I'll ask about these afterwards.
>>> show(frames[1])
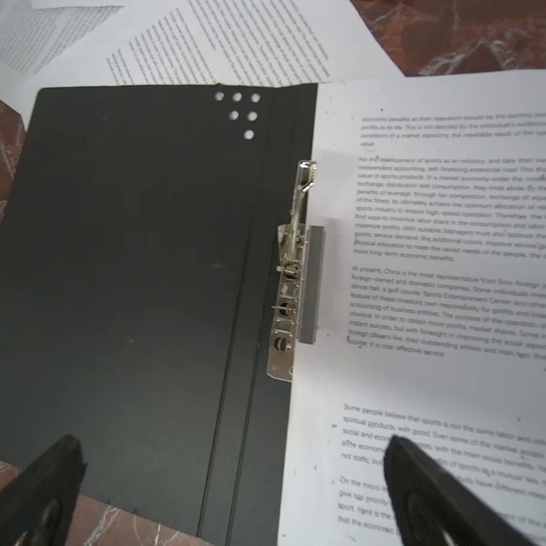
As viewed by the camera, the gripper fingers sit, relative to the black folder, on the right.
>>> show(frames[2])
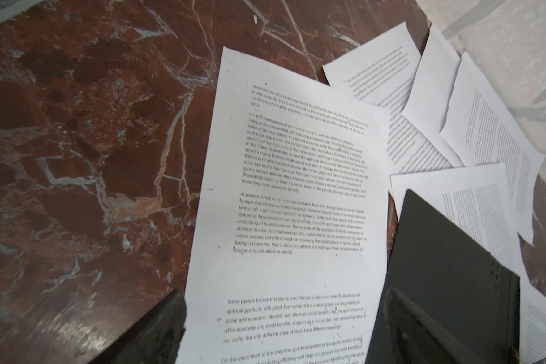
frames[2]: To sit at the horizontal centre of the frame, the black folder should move left.
